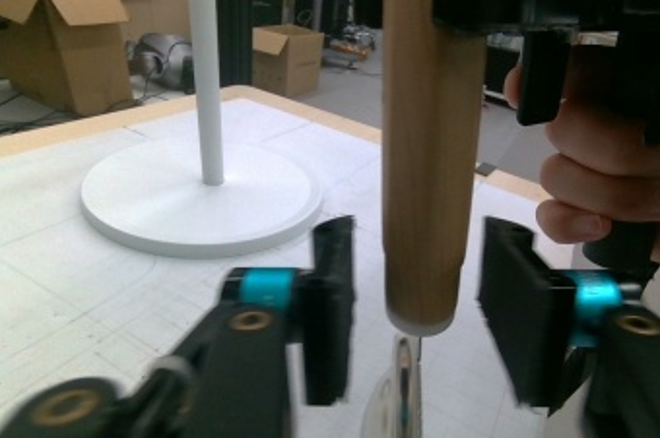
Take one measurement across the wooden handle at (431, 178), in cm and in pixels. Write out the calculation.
Actual size ≈ 6.2 cm
Opposite edges: (428, 334), (434, 28)
Apparent size = sqrt((434 - 428)^2 + (334 - 28)^2) = 306 px
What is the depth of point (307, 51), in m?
2.717
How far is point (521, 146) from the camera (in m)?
2.727
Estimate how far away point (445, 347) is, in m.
0.286
